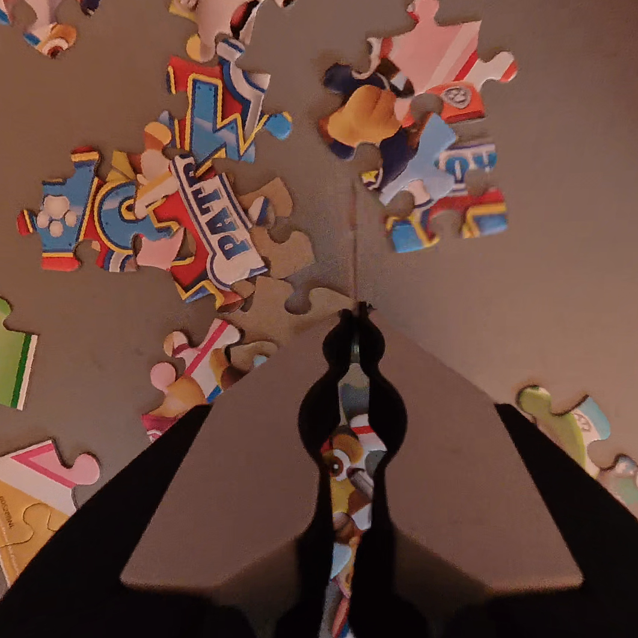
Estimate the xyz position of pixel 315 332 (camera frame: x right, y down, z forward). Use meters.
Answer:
(0.000, 0.004, 0.120)

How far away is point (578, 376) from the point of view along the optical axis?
0.517 feet

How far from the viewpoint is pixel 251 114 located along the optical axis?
0.605 feet

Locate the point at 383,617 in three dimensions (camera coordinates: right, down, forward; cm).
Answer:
(2.4, 10.8, 16.4)

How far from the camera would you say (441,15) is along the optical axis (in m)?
0.173

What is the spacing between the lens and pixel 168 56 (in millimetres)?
192

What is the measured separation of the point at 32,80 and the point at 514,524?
22.5 cm

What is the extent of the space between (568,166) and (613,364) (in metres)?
0.068

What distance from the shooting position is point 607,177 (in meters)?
0.160

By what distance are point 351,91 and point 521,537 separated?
0.159m

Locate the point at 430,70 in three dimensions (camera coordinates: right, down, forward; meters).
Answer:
(0.040, -0.084, 0.173)

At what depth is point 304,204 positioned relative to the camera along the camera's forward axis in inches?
7.05

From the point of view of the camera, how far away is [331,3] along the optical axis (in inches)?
7.13

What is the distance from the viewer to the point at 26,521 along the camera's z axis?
193 mm

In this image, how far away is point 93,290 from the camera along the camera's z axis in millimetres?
193
